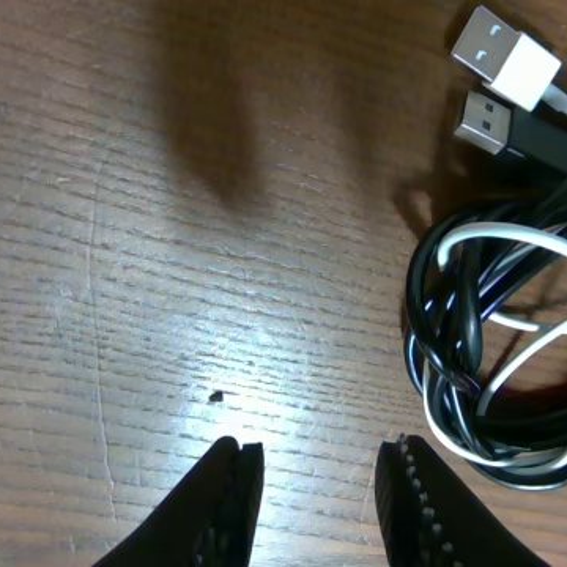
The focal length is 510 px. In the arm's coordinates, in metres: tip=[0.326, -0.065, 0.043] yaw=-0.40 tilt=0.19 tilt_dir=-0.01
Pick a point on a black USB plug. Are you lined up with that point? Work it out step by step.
Black USB plug: at (536, 150)
Spot straight below the gripper: (285, 332)
Gap right in the picture ≈ 0.060 m
Gap up in the picture ≈ 0.051 m
Picture right, in the arm's axes = (cos(yaw), sin(yaw)) = (cos(-0.40), sin(-0.40)) = (0.921, -0.389)
Picture up, in the arm's axes = (-sin(yaw), cos(yaw)) = (0.389, 0.921)
Move = gap right × picture right + gap up × picture up = 0.060 × (0.921, -0.389) + 0.051 × (0.389, 0.921) = (0.075, 0.024) m
Goal = tip + move = (0.326, -0.065) + (0.075, 0.024) = (0.401, -0.041) m
Distance to move = √(0.075² + 0.024²) = 0.079 m
Lined up (within 0.02 m)? 0.079 ≥ 0.02, so no
